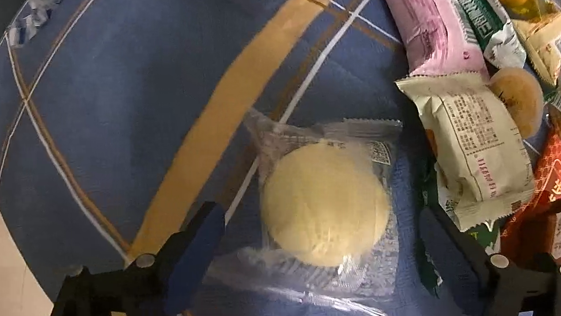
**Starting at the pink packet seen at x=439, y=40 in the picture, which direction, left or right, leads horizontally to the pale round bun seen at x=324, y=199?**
left

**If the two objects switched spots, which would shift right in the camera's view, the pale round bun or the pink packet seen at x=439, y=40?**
the pale round bun

